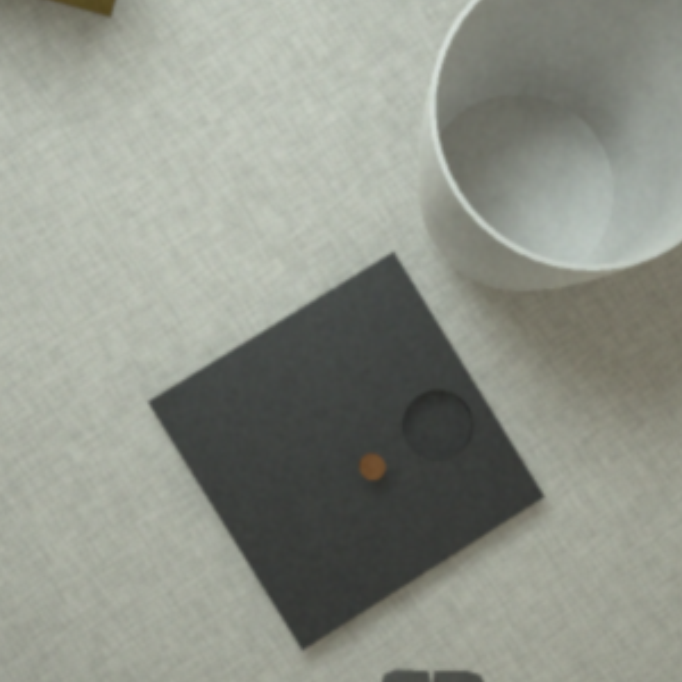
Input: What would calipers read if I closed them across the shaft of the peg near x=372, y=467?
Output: 12 mm
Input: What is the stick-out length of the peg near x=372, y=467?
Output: 11 mm
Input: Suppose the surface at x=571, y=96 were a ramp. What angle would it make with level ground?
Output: 81 degrees
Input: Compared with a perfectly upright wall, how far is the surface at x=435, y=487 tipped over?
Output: 90 degrees
